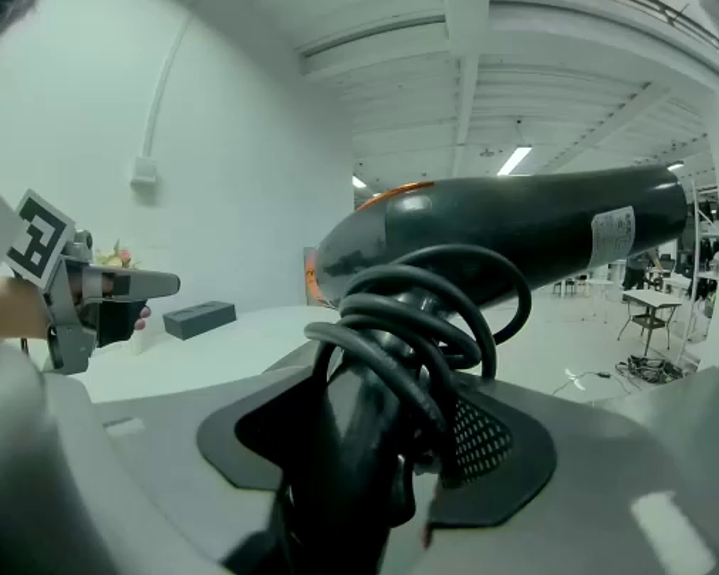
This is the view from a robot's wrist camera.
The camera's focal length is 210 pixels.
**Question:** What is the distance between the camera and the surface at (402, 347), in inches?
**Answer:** Estimated at 3.6 inches.

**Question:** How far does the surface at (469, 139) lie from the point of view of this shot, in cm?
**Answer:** Roughly 245.3 centimeters from the viewpoint.

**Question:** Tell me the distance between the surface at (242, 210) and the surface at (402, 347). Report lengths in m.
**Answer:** About 1.119 meters, straight-line.

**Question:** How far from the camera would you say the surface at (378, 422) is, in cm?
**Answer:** Its depth is about 8.0 centimeters.

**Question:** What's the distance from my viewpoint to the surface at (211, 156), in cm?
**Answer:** The camera is 74.3 centimeters from the surface at (211, 156).

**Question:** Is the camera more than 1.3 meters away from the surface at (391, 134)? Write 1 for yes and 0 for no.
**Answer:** 1

